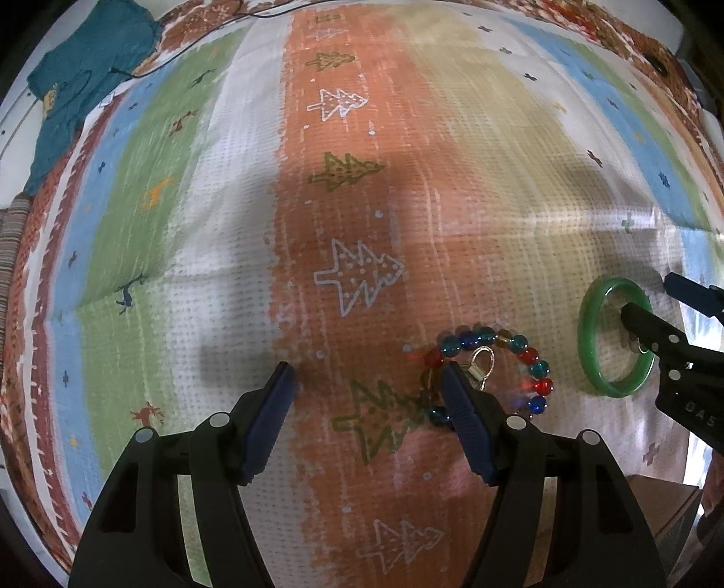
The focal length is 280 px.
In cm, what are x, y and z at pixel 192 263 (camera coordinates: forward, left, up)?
(13.0, 9.5, 1.9)

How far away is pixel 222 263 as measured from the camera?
0.129m

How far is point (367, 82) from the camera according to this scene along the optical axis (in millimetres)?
164

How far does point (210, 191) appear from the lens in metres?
0.145

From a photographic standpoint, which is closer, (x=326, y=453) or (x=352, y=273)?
(x=326, y=453)

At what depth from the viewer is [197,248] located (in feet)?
0.433

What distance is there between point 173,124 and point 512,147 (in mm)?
279

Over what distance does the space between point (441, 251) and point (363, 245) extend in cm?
3.8

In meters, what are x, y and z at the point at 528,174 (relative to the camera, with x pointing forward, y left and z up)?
(0.138, -0.100, 0.076)

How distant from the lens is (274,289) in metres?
0.126

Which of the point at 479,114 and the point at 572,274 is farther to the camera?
the point at 479,114

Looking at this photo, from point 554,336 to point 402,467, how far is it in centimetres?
9.9

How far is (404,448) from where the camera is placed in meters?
0.109

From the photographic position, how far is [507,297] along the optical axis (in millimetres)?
125

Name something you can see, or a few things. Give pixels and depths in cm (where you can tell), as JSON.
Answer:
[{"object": "thin dark cable", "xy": [254, 15]}, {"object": "gold clasp", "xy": [480, 367], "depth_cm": 11.9}, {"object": "green bangle", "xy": [593, 357]}, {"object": "teal garment", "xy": [86, 73]}]

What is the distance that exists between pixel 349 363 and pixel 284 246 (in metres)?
0.064

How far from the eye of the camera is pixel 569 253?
12.7 cm
